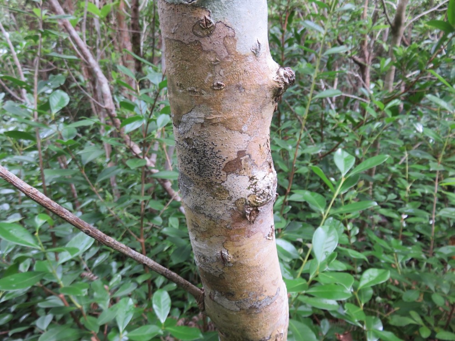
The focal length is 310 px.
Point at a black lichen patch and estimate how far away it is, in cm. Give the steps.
Pixel: (200, 159)
Edge pixels: (180, 140), (221, 179)
Span in pixels = √((221 - 180)² + (179 - 140)²) = 57 px
Real span ≈ 4.3 cm
Distance from the camera = focal length × real span / span in pixels = 310 × 4.3 / 57 = 23.4 cm
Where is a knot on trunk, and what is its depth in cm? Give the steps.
Pixel: (284, 80)
Edge pixels: (277, 98), (288, 67)
Span in pixels = √((288 - 277)² + (98 - 67)²) = 33 px
Real span ≈ 2.5 cm
Distance from the camera = focal length × real span / span in pixels = 310 × 2.5 / 33 = 23.5 cm
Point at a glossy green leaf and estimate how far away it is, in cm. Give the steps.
Pixel: (330, 292)
Edge pixels: (306, 290), (351, 293)
Span in pixels = √((351 - 306)² + (293 - 290)²) = 45 px
Real span ≈ 5.8 cm
Distance from the camera = focal length × real span / span in pixels = 310 × 5.8 / 45 = 40.0 cm
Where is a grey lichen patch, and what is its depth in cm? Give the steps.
Pixel: (244, 302)
Edge pixels: (209, 296), (273, 301)
Span in pixels = √((273 - 209)² + (301 - 296)²) = 64 px
Real span ≈ 5.9 cm
Distance from the camera = focal length × real span / span in pixels = 310 × 5.9 / 64 = 28.6 cm
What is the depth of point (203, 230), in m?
0.26
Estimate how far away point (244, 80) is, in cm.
22.0
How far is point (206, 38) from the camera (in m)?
0.21
